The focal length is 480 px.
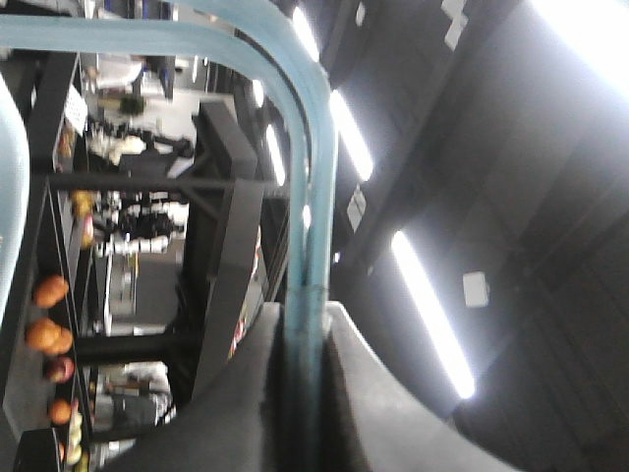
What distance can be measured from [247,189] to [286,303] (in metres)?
1.577

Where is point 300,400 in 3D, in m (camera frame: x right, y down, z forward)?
(-0.001, 0.036, 0.095)

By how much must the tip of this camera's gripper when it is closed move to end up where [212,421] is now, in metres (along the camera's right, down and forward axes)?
(-0.013, -0.001, -0.051)

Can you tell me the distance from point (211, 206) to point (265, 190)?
0.656 feet

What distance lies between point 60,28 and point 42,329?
175.4 cm

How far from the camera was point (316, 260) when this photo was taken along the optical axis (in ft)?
0.314

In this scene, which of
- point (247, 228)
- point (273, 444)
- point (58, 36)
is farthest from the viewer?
point (247, 228)

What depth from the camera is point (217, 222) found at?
5.239 ft

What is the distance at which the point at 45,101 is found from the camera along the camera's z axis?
71.04 inches

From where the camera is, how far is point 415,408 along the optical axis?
0.250ft

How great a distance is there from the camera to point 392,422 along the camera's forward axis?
0.233 feet

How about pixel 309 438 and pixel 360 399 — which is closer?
pixel 360 399

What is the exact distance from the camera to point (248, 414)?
0.072 meters

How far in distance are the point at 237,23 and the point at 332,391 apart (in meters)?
0.069

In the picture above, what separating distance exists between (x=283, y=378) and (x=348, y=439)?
32 millimetres

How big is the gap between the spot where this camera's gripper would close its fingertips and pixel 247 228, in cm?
143.1

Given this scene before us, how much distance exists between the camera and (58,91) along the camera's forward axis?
1.860m

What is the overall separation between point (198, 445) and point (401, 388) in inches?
1.39

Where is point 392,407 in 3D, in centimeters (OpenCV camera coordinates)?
(1.4, 3.0, 7.5)

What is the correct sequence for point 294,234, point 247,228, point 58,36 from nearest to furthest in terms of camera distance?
point 294,234 < point 58,36 < point 247,228

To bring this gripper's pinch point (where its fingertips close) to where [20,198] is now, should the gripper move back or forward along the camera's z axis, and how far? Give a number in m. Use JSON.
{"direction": "forward", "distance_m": 0.102}

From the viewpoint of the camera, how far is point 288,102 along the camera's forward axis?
97 millimetres

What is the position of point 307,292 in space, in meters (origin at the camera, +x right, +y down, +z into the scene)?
(0.001, 0.016, 0.099)

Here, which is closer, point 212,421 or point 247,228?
point 212,421

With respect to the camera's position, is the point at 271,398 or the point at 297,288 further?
the point at 297,288

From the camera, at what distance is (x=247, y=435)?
0.217ft
